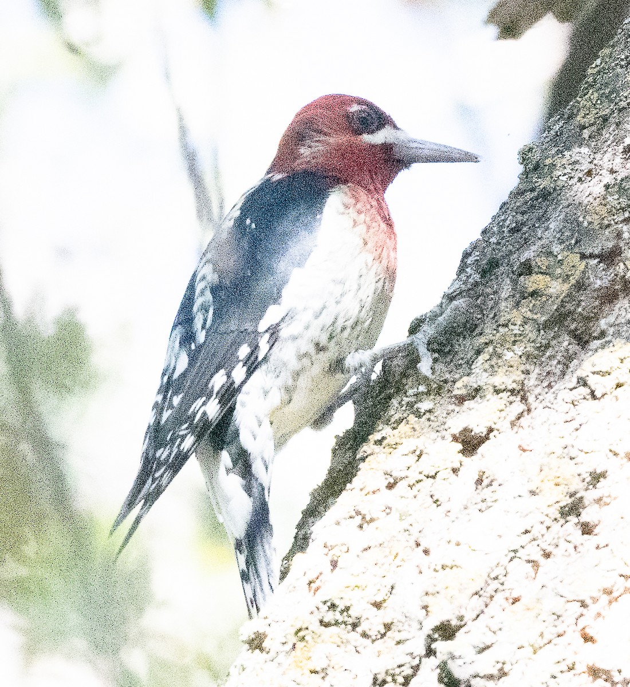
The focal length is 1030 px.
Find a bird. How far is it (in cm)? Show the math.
Position in the image: (277, 316)
Opposite edges: (120, 547), (367, 102)
Apparent size = √((367 − 120)² + (547 − 102)²) = 509 px
Actual size ≈ 16.5 cm
Depth = focal length × actual size / apparent size = 1030 × 16.5 / 509 = 33.4 cm
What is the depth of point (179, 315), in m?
0.34
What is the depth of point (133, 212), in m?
0.35
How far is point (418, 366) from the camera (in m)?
0.28
